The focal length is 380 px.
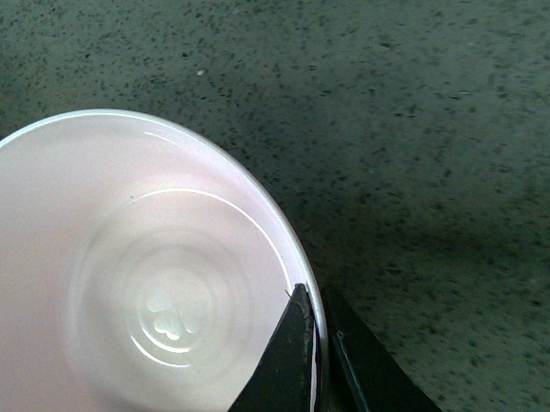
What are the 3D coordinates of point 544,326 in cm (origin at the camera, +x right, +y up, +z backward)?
(9.0, -4.0, -12.2)

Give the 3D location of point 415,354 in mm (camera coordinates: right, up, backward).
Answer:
(49, -52, -129)

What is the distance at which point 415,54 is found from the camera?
14.9 centimetres

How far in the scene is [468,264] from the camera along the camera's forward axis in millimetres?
131

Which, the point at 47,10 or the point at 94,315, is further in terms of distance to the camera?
the point at 47,10

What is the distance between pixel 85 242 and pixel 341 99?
11.3cm

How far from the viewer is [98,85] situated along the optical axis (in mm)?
180

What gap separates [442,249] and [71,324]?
0.14 metres

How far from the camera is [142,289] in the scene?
0.14 metres

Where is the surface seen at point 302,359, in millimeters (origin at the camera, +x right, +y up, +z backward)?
(5, -29, -70)

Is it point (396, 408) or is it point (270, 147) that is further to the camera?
point (270, 147)

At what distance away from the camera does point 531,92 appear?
0.14 m

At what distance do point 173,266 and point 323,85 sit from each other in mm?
93

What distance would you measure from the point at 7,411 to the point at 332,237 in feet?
0.40

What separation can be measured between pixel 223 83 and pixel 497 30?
112mm

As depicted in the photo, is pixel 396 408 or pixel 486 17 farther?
pixel 486 17

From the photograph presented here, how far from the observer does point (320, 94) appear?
0.15m

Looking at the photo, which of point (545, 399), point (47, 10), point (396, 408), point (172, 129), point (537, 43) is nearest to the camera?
point (396, 408)

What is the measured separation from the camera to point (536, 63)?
0.14 m

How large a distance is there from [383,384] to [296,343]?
1.8 centimetres

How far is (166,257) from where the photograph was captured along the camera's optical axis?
13.9 centimetres

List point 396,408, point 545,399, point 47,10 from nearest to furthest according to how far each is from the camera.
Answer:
point 396,408 < point 545,399 < point 47,10

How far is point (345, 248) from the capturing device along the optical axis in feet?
0.46
